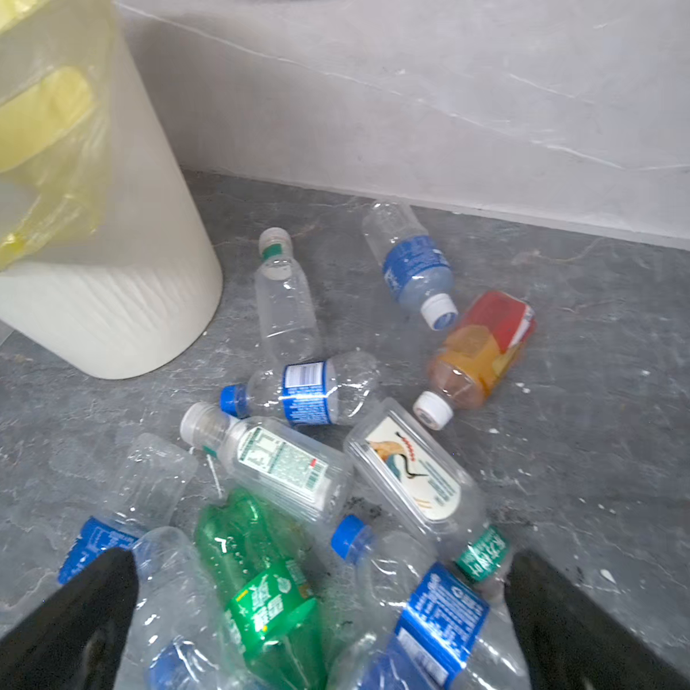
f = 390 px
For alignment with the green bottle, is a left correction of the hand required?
Yes.

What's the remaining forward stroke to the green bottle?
Roughly 9.8 centimeters.

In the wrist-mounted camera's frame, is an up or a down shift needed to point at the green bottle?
Down.

